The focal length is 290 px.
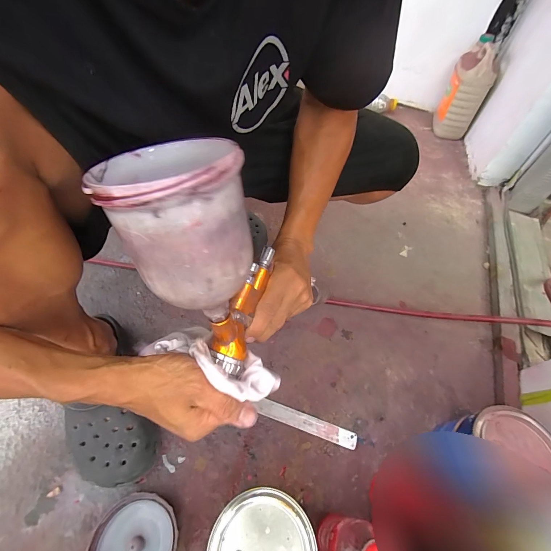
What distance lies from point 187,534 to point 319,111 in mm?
603

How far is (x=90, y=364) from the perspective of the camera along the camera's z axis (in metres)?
0.256

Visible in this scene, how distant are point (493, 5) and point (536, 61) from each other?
0.436 meters

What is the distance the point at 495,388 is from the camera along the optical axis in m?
0.518

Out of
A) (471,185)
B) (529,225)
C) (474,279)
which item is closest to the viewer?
(474,279)

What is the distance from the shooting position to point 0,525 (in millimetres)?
381

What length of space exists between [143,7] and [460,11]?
1.395 meters

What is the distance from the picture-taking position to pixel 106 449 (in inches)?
15.70

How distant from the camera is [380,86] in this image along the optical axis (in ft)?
1.109

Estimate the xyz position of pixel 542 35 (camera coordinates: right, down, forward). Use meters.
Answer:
(0.678, -0.609, 0.724)

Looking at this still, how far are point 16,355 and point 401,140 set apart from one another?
556 millimetres

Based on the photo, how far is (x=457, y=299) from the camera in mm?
619

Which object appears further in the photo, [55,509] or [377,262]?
[377,262]

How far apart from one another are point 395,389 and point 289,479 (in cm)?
23.7

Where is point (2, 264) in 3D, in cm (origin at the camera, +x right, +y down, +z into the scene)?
(-18.4, -0.8, 19.3)

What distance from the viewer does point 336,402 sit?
49.7 cm

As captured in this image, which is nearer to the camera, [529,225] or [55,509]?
[55,509]

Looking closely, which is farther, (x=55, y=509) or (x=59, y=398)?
(x=55, y=509)

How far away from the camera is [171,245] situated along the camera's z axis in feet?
0.578

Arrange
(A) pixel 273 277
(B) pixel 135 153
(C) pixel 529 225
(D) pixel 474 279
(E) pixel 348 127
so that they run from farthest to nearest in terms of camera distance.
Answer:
(C) pixel 529 225
(D) pixel 474 279
(E) pixel 348 127
(A) pixel 273 277
(B) pixel 135 153

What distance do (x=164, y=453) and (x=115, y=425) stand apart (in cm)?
8.7

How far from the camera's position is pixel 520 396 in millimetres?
497

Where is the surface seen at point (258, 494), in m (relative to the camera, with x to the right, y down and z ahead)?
(-0.019, 0.246, 0.320)
